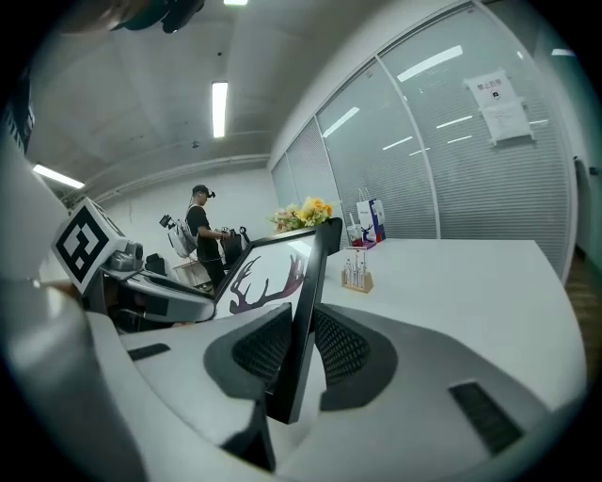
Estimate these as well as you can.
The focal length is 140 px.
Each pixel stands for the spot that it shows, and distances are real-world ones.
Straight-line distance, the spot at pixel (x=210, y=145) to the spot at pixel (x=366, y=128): 3.56 meters.
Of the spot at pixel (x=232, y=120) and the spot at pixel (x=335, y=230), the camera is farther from the spot at pixel (x=232, y=120).
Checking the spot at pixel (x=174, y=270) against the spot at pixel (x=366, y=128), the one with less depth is the spot at pixel (x=366, y=128).
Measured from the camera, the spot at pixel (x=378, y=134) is 1.04 meters away.
